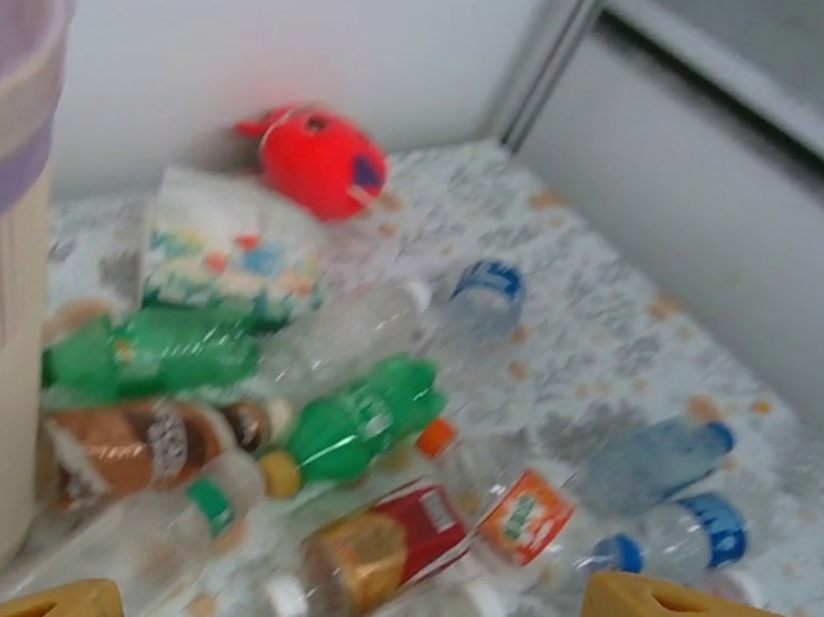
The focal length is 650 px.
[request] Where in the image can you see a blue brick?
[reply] There isn't a blue brick in this view.
